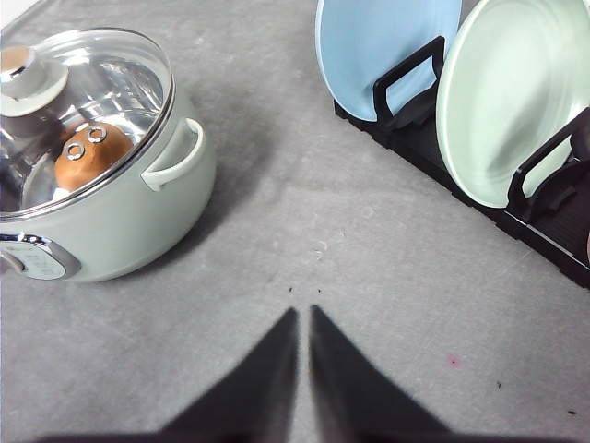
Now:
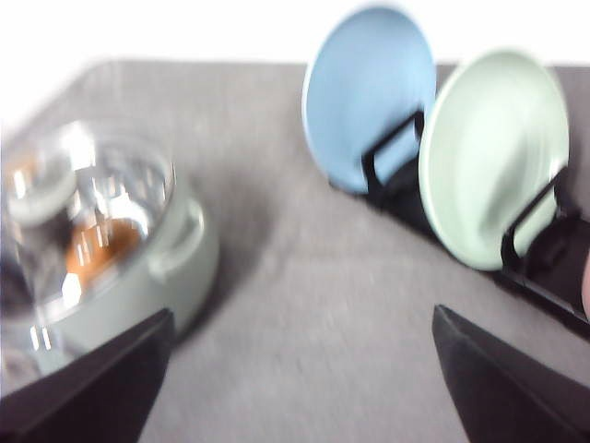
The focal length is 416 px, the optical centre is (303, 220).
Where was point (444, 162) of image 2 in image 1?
[464, 90]
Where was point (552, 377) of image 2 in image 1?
on the gripper
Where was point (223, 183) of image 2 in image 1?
[223, 102]
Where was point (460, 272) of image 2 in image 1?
[462, 211]
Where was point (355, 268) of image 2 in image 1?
[355, 198]
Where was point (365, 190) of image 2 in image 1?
[374, 119]
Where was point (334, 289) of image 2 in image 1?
[331, 218]
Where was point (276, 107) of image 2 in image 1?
[284, 26]
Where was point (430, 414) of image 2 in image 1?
[416, 342]
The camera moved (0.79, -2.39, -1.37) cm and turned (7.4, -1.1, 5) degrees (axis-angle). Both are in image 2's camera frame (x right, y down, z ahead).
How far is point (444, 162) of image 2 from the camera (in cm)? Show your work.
In image 1: (464, 90)
Lens distortion: small
Corrected for the turn = (464, 90) rotated by (-7.4, 1.1, -5) degrees = (458, 133)
Shift in y = 133 - 162 = -29 px
Pixels from centre = 133 - 220 = -87 px
Depth = (focal length · move down - pixels from centre · move ahead) / shift = (416 · (-2.39) - (-87) · (-1.37)) / (-29) = (-994.24 - 119.19) / (-29) = -1113.43 / (-29) = 38.4 cm
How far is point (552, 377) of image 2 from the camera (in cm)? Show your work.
In image 1: it moves with the camera, so can't triangulate
Depth by eye ≈ 8.5 cm
